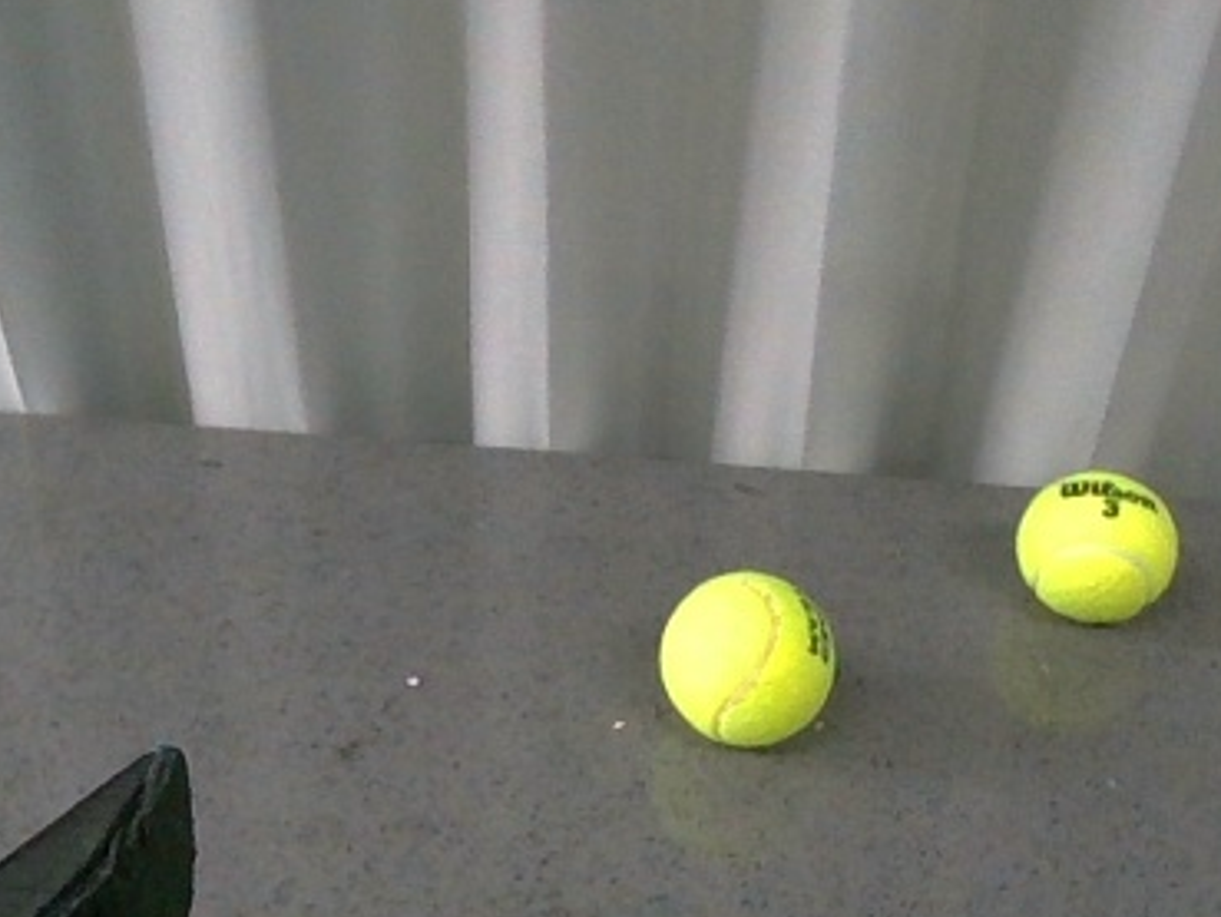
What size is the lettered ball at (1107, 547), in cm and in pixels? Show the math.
Real size ~ 6.7 cm
Endpoints: (1017, 547), (1176, 547)
Apparent size = 1176 - 1017 = 159 px
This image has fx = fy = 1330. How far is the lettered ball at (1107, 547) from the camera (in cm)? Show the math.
Depth = focal length * real size / apparent size = 1330 * 6.7 / 159 = 56.0 cm
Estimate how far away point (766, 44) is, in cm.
59.8
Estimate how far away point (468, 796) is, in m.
0.48
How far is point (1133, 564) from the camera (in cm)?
56.9
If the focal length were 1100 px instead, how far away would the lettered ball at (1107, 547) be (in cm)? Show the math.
Depth = focal length * real size / apparent size = 1100 * 6.7 / 159 = 46.4 cm
